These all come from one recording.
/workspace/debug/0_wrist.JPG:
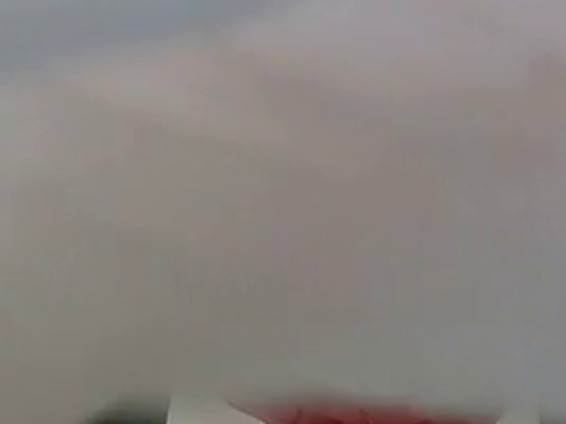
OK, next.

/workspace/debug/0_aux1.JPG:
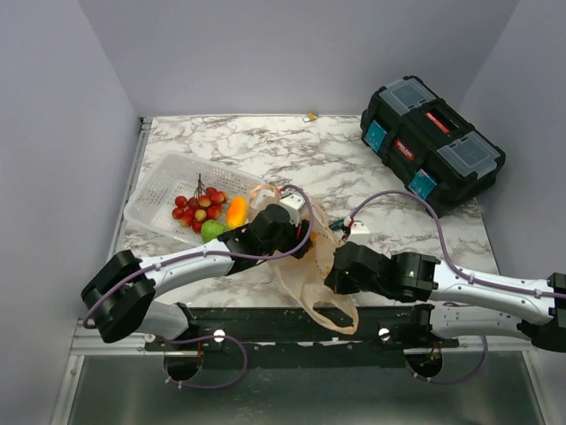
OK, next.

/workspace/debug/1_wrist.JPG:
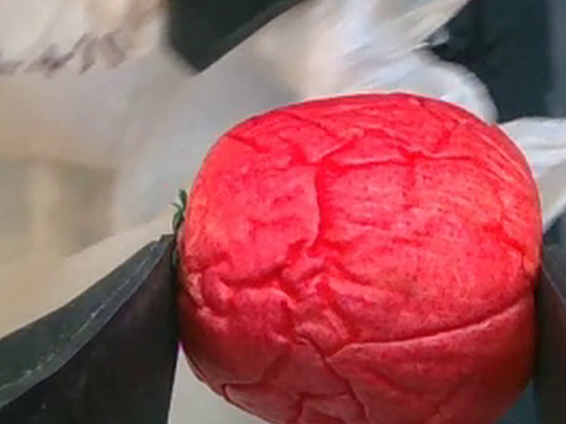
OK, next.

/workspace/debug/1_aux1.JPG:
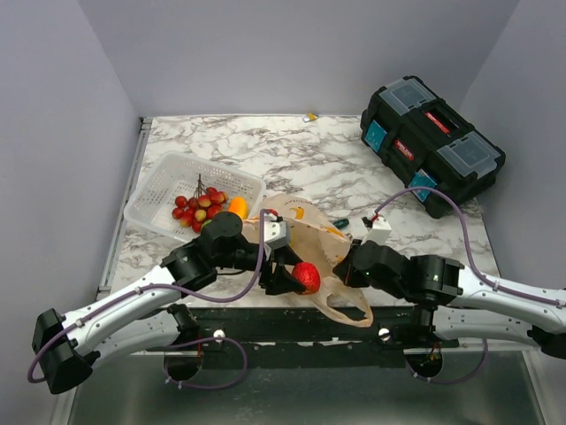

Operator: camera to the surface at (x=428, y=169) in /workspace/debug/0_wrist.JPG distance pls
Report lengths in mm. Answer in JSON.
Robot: {"estimate_mm": 254}
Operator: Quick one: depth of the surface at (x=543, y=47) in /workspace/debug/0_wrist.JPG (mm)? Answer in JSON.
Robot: {"estimate_mm": 264}
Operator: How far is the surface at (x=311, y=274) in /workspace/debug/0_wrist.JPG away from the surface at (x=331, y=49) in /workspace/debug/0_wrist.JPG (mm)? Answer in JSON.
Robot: {"estimate_mm": 69}
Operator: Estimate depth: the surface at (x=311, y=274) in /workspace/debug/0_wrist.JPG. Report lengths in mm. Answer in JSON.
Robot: {"estimate_mm": 245}
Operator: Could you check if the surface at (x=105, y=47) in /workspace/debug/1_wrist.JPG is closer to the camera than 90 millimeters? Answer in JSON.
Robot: {"estimate": false}
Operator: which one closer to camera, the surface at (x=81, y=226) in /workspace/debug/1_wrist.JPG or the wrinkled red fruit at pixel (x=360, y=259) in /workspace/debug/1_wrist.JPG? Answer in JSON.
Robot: {"estimate": "wrinkled red fruit at pixel (x=360, y=259) in /workspace/debug/1_wrist.JPG"}
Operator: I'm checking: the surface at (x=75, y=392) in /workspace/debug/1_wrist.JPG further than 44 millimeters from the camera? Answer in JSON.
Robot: {"estimate": true}
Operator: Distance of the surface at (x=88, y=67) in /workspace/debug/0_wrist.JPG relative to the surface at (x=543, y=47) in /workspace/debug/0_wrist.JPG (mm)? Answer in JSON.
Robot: {"estimate_mm": 143}
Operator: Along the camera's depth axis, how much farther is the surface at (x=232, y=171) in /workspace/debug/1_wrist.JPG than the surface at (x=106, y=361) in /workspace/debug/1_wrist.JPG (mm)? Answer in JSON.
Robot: {"estimate_mm": 25}
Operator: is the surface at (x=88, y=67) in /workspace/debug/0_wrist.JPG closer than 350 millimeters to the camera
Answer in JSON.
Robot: {"estimate": true}
